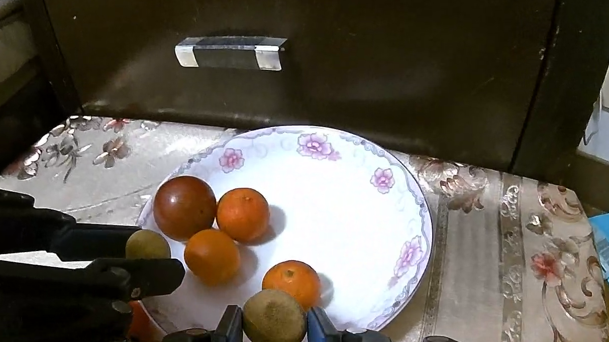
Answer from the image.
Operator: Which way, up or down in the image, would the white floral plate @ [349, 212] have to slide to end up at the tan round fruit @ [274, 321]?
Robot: Down.
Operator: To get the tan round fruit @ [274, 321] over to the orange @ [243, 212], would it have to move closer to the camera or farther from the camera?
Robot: Farther.
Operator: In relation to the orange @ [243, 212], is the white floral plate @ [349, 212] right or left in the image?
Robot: Right.
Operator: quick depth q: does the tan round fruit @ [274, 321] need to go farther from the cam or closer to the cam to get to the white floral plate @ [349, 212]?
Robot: Farther.
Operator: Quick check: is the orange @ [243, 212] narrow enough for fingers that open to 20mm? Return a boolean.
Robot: False
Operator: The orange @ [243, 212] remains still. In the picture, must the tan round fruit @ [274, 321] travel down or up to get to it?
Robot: Up.
